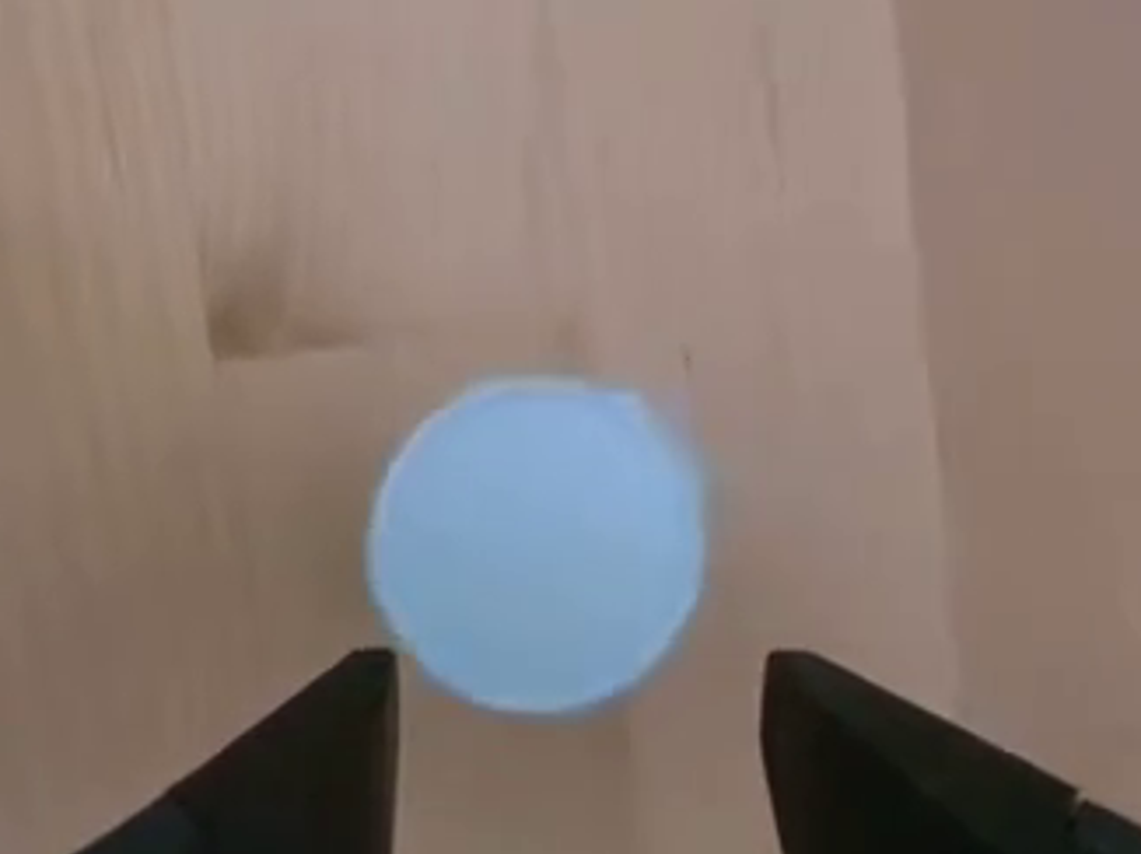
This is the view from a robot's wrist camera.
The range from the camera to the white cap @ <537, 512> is 83 mm.
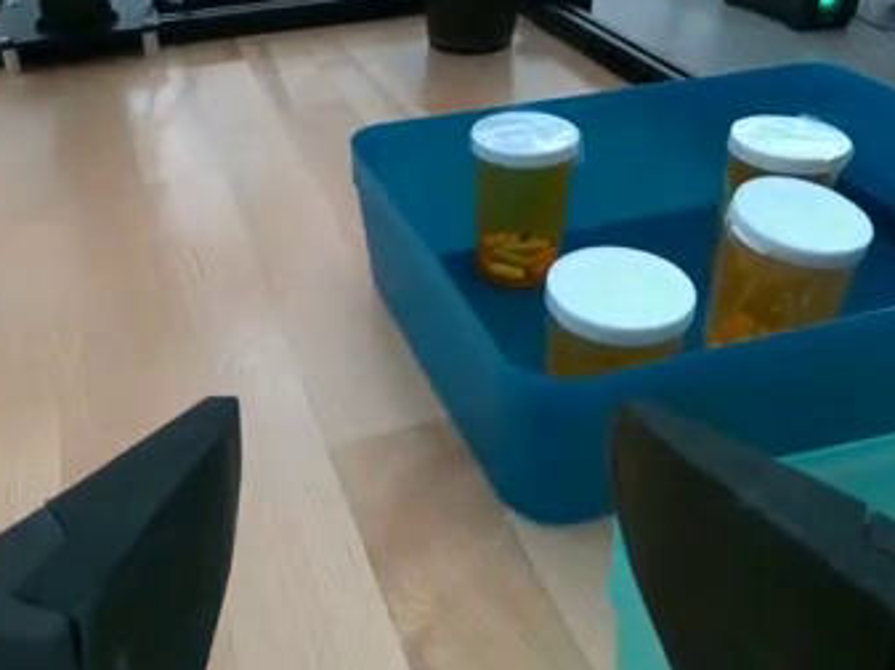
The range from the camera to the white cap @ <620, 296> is 256 mm.
